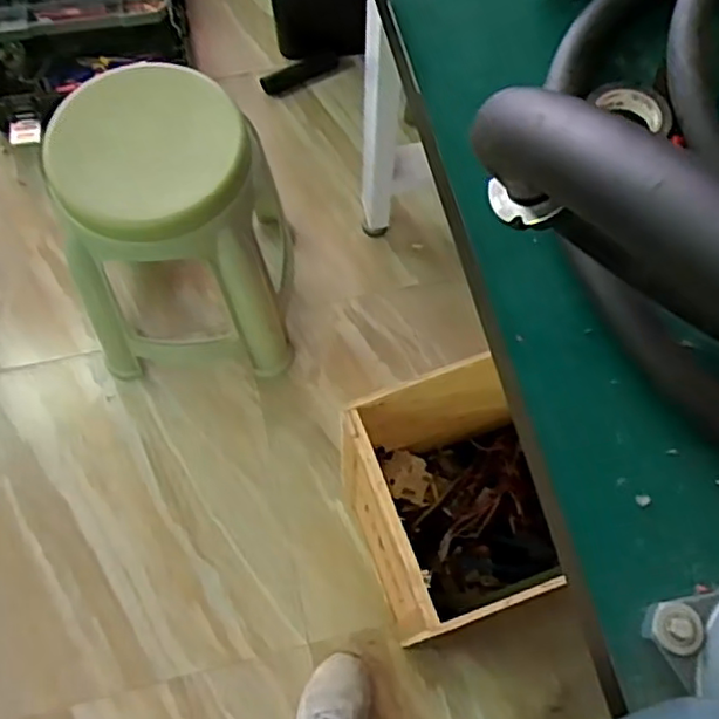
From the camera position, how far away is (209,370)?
1.393 meters

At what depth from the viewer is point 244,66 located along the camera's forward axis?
167.6cm

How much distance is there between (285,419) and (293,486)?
123mm

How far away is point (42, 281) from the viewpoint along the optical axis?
4.850 ft

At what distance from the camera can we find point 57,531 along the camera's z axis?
1.297 meters

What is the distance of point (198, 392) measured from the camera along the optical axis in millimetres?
1389

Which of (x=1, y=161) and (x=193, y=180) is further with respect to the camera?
(x=1, y=161)

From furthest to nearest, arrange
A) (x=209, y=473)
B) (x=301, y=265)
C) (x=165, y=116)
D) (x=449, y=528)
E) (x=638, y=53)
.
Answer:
(x=301, y=265) > (x=209, y=473) > (x=449, y=528) > (x=165, y=116) > (x=638, y=53)

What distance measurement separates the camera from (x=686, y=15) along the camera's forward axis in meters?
0.605

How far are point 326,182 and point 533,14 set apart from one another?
927mm

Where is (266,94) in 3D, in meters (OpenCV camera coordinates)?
(-0.203, -0.578, 1.646)

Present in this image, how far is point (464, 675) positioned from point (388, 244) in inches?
31.95

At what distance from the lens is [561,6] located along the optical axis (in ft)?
2.222

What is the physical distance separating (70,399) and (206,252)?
481mm

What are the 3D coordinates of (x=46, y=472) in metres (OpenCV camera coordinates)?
(-0.562, 0.203, 1.354)

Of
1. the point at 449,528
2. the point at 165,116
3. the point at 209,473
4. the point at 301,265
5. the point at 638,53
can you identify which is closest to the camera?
the point at 638,53

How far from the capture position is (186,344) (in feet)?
4.498

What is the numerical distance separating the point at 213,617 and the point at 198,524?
160 mm

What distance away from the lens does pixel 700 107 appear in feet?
1.871

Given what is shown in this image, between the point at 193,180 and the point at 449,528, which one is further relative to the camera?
the point at 449,528

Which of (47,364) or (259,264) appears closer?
(259,264)

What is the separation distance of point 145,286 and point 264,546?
22.01 inches

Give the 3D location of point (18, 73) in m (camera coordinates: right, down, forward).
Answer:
(-0.733, -0.615, 1.622)
